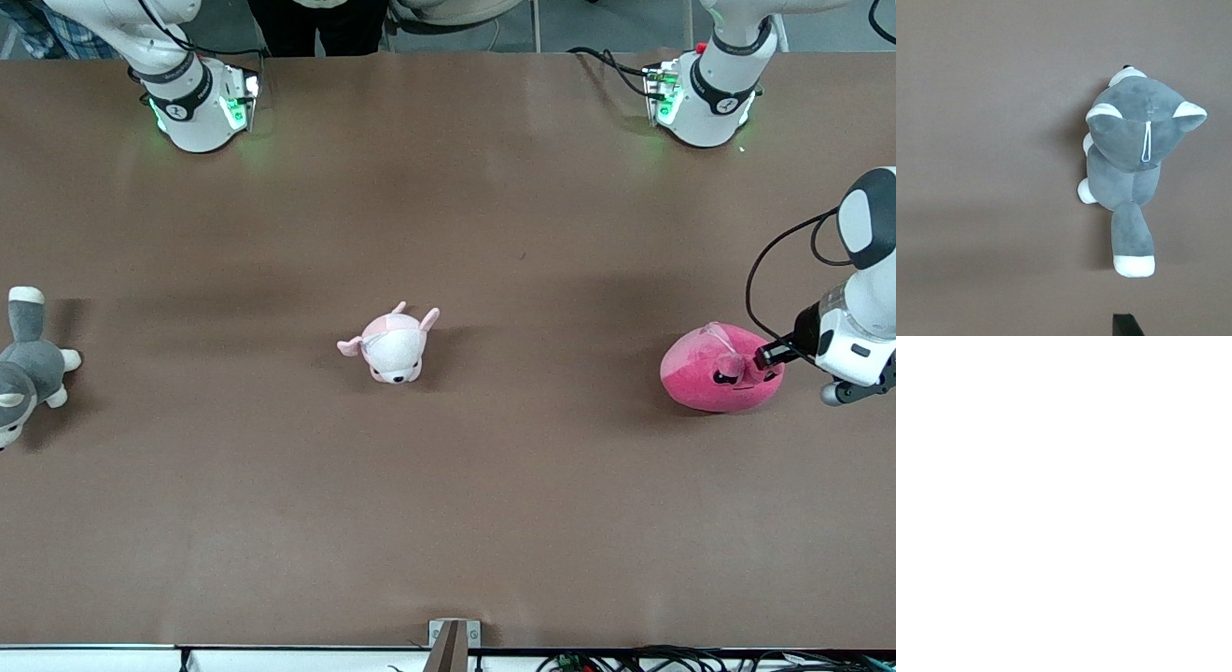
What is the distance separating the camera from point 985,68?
590 mm

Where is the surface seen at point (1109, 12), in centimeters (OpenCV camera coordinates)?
(6.7, -23.4, 60.7)

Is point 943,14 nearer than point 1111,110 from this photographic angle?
No

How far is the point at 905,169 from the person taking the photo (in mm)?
585

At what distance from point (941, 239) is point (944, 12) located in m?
0.344

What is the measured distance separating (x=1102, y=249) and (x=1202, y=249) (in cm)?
15.8

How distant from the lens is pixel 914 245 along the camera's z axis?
0.594m

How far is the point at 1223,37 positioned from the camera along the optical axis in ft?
2.066

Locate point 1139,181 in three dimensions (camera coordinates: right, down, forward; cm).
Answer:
(9.6, 1.7, 52.6)

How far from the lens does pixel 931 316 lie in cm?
60.4

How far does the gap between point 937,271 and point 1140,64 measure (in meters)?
0.447

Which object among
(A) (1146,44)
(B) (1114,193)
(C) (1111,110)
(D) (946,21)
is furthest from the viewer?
(A) (1146,44)

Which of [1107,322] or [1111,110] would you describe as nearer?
[1111,110]

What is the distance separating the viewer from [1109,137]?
1.551 ft

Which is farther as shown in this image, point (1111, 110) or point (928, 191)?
point (928, 191)

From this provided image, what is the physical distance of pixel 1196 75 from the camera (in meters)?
0.629

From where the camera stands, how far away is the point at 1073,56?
1.985ft

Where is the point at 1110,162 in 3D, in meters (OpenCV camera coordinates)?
(0.058, -0.007, 0.513)

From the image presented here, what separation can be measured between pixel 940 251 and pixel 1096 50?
390 mm

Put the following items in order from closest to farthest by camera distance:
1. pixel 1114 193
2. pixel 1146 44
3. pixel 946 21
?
pixel 1114 193, pixel 946 21, pixel 1146 44

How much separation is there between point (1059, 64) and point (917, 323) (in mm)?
462

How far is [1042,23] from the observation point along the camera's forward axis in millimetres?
596

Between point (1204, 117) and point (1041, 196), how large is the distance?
10.31 inches
